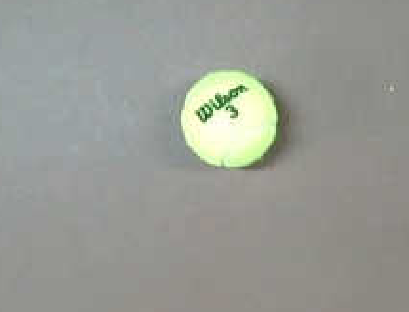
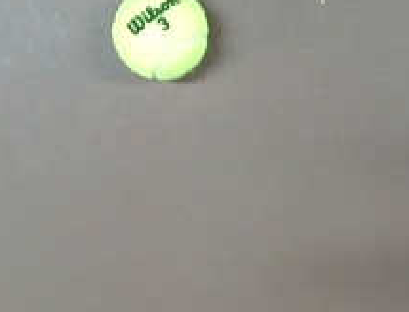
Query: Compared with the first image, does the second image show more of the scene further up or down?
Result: down
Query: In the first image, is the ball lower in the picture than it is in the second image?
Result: yes
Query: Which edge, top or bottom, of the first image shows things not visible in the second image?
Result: top
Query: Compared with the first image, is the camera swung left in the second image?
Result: no
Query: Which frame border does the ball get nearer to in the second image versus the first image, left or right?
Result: left
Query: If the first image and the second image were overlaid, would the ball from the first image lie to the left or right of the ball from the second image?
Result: right
